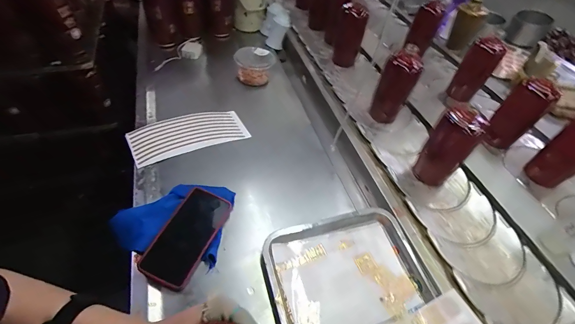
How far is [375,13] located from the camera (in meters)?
1.241

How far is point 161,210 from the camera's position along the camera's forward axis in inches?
20.21

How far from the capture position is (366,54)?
1.005 meters

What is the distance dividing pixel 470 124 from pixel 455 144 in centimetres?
4.5

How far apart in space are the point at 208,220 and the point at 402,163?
1.451ft

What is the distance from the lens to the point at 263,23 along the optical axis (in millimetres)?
1053

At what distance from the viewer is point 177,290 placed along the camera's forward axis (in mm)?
449

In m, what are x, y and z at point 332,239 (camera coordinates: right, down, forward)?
(0.082, 0.141, 0.533)

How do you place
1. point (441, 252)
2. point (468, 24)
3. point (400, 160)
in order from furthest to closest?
point (468, 24) > point (400, 160) > point (441, 252)

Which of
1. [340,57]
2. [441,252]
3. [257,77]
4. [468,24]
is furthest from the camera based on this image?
[468,24]

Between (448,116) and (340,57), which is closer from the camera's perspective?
(448,116)

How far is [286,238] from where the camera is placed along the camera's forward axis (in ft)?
1.707

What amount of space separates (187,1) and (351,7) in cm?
47.6

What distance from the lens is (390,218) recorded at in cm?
55.4

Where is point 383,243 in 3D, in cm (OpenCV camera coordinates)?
(17.5, 14.9, 53.5)

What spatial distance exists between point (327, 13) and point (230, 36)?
0.337 metres

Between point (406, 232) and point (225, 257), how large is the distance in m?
0.330

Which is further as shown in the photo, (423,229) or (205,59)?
(205,59)

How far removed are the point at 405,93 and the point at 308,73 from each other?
31.8cm

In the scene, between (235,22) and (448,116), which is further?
(235,22)

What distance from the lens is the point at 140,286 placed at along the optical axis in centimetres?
44.8

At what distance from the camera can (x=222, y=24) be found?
97.9cm

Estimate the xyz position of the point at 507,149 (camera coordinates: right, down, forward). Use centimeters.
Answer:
(55.4, -3.1, 73.9)
